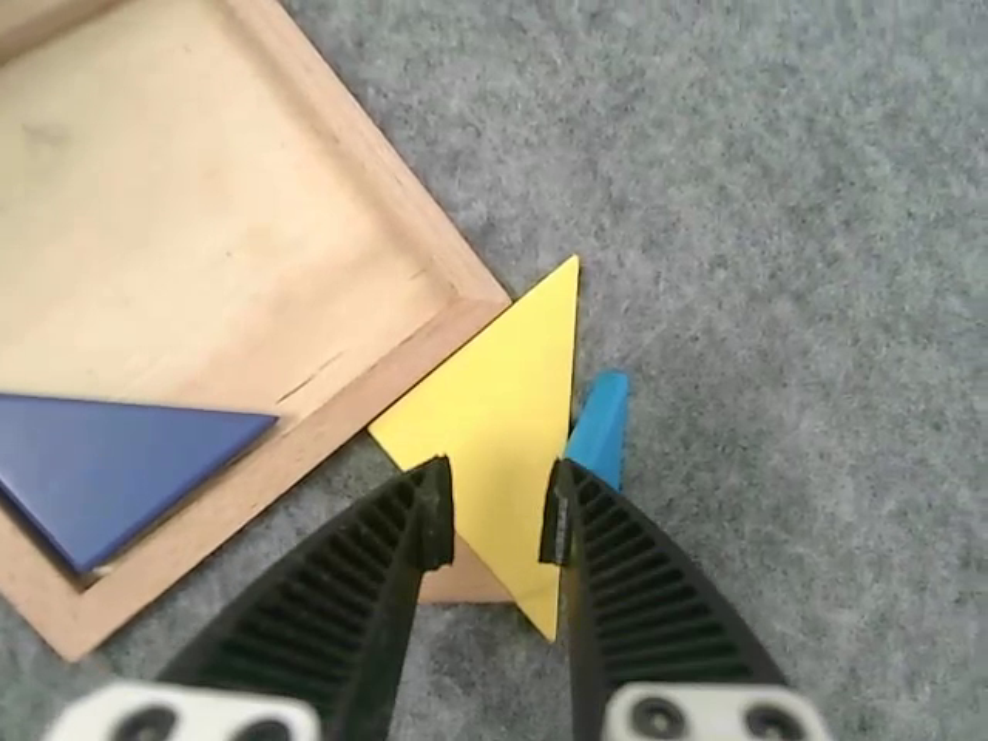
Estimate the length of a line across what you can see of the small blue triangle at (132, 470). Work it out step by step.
True size ≈ 2.8 cm
Endpoints: (127, 541), (138, 404)
Size in pixels = √((138 − 127)² + (541 − 404)²) = 137 px
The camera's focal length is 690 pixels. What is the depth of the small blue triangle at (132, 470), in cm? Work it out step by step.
Distance from the camera = focal length × true size / size in pixels = 690 × 2.8 / 137 = 14.1 cm
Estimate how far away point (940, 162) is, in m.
0.235
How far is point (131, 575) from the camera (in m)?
0.142
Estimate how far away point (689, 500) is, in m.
0.191
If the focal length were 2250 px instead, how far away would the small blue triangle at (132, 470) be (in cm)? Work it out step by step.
Distance from the camera = focal length × true size / size in pixels = 2250 × 2.8 / 137 = 46.0 cm
